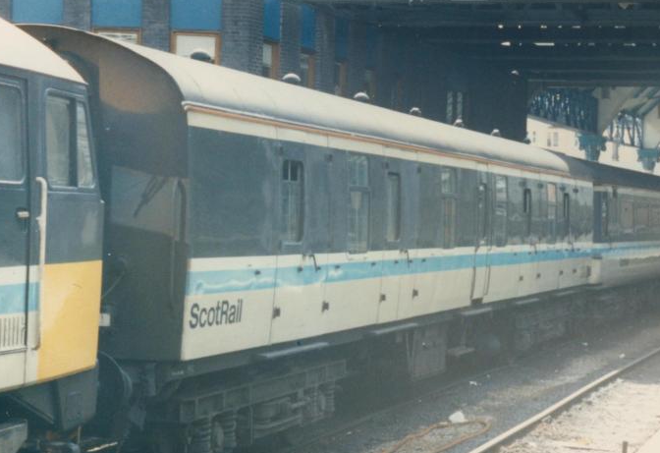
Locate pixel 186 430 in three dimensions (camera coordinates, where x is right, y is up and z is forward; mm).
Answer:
(-1127, -1600, 10448)

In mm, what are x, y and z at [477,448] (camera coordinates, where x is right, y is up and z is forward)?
(1399, -2101, 12612)

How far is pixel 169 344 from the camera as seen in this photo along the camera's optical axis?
31.7 ft

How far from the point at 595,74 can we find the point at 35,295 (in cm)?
3923

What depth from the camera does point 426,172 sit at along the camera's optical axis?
50.5 feet

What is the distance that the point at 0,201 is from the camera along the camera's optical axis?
7.65 m

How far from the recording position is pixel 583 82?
4709 centimetres

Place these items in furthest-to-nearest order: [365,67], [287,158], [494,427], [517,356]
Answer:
[365,67] → [517,356] → [494,427] → [287,158]

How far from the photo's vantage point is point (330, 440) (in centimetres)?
1319

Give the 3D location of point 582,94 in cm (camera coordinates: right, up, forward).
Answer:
(1053, 548, 5562)

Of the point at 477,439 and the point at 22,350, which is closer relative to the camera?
the point at 22,350

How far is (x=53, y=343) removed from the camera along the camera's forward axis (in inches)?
320

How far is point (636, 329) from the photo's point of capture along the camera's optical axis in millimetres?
28047

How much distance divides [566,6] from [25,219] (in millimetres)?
26162

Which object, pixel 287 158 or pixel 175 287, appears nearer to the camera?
pixel 175 287

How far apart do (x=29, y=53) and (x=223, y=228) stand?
2.59 m

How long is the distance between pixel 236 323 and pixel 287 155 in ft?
5.62

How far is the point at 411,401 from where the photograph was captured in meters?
15.9

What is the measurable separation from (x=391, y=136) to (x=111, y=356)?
17.7ft

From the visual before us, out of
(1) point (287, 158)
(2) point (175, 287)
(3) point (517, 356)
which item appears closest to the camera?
(2) point (175, 287)

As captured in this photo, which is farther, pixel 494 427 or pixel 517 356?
pixel 517 356

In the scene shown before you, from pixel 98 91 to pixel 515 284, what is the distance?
35.4ft

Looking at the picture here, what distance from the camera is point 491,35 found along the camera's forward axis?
36953 millimetres
